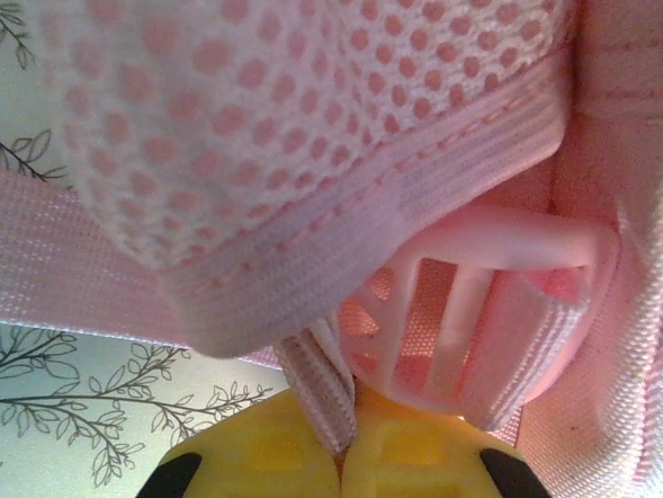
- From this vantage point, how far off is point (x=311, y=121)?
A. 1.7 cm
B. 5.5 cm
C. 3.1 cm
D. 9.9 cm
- B. 5.5 cm
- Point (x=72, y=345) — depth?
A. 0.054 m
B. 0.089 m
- B. 0.089 m
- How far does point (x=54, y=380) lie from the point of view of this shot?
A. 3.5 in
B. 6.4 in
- A. 3.5 in
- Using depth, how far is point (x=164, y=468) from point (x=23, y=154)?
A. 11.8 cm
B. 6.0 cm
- B. 6.0 cm
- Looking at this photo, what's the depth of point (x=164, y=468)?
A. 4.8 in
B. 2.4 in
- B. 2.4 in
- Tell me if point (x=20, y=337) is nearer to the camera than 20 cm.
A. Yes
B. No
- A. Yes
